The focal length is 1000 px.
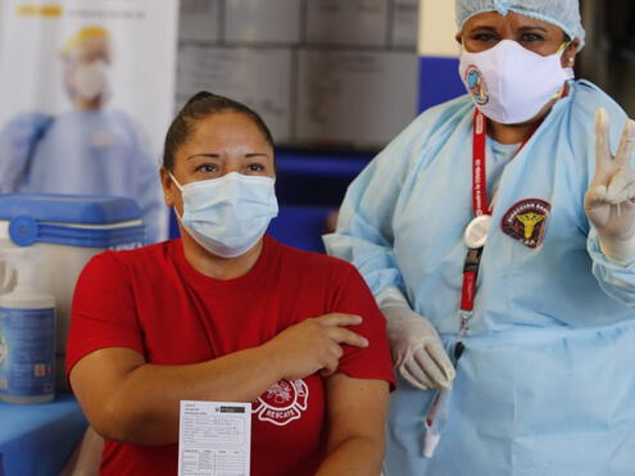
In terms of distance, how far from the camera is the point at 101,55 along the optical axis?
170 inches

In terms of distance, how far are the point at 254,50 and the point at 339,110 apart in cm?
50

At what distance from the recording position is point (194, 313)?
1585 mm

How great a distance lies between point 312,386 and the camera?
156 centimetres

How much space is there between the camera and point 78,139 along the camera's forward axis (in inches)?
170

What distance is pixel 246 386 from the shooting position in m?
1.46

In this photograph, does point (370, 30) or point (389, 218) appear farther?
point (370, 30)

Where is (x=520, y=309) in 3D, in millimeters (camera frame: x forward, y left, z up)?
(1756, -352, -125)

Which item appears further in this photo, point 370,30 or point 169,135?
point 370,30

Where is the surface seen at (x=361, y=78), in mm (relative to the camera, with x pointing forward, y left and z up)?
(4727, -205, 748)

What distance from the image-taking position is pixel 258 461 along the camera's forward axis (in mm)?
1519

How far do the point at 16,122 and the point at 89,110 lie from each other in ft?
1.06

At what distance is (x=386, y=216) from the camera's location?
1984mm

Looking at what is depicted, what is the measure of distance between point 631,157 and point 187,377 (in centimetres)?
82

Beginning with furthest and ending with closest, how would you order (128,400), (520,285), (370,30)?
(370,30), (520,285), (128,400)

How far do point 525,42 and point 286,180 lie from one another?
2974 mm

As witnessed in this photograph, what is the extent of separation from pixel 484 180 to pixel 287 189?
2.96m

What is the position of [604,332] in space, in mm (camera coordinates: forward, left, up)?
(1799, -511, -169)

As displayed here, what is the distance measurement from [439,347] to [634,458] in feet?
1.38

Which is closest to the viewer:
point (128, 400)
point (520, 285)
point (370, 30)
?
point (128, 400)

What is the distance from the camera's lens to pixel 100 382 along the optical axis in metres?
1.47

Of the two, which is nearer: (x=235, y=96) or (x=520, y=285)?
(x=520, y=285)

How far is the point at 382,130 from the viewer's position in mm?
4714
